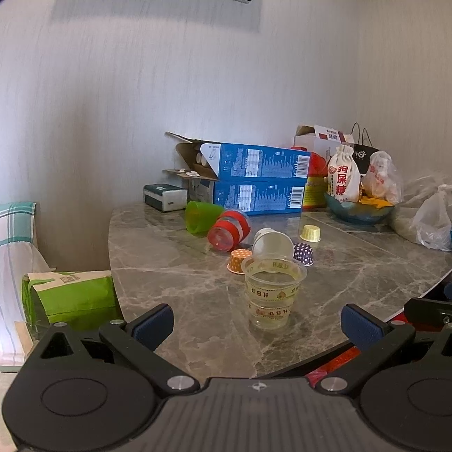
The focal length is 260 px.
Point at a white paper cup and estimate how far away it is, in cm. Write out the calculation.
Location: (273, 243)
Edge pixels: (253, 241), (292, 245)
Size in the image = sqrt((292 - 253)^2 + (245 - 241)^2) = 39 px
Actual size ≈ 6.7 cm
Distance = focal length * actual size / size in the image = 260 * 6.7 / 39 = 44.7 cm
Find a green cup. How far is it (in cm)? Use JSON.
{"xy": [201, 218], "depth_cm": 55.9}
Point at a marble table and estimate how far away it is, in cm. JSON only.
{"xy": [173, 264], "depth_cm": 43.6}
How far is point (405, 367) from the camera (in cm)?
6.0
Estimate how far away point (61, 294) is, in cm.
39.5
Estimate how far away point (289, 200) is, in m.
0.804
